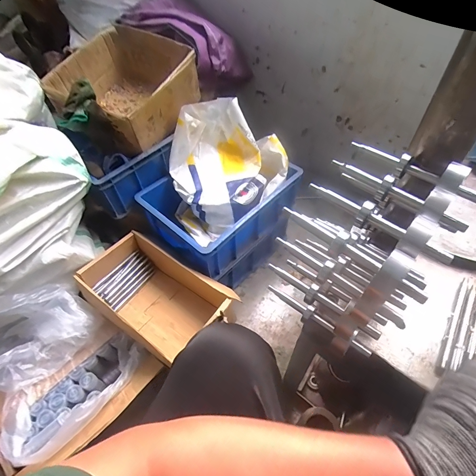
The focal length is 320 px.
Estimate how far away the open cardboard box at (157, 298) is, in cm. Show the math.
Edge pixels: (74, 275), (240, 301)
True size ≈ 43.3 cm
Size in pixels = √((240 − 74)² + (301 − 275)²) = 168 px
Depth = focal length × true size ÷ size in pixels = 320 × 43.3 ÷ 168 = 82.5 cm
